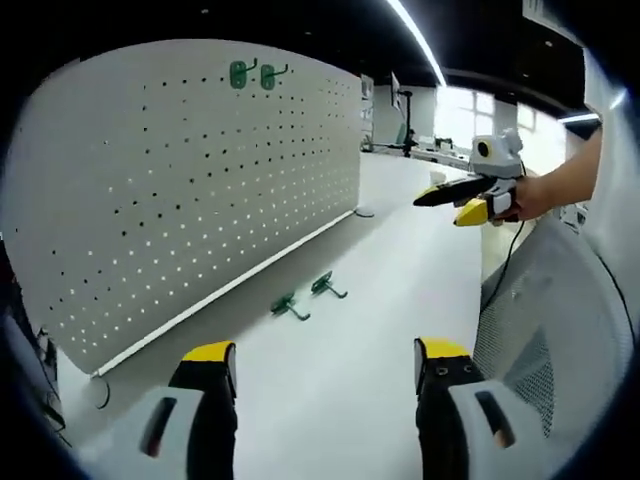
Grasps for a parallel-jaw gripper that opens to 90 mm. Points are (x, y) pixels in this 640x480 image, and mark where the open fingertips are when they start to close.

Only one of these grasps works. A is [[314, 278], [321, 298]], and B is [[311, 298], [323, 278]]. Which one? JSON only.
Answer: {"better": "A", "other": "slips"}

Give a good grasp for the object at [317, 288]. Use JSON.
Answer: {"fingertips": [[321, 270], [330, 297]]}

